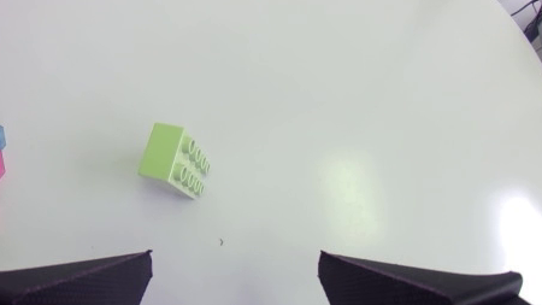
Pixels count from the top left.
The long lime brick has a width of 0.029 metres.
The distance between the camera and the long lime brick comes out to 0.145 metres.
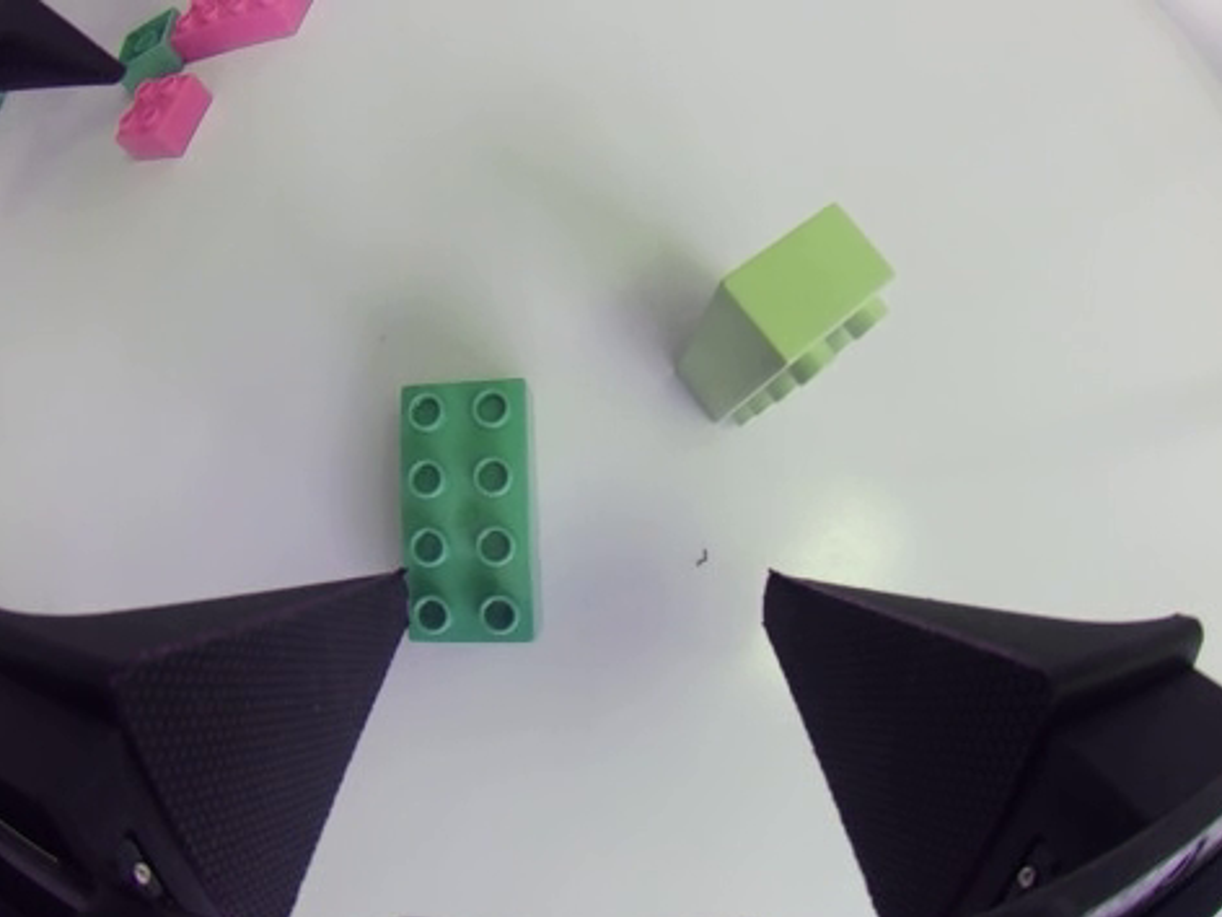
The distance between the camera and the lime brick @ (788, 317) comes out to 0.097 metres.
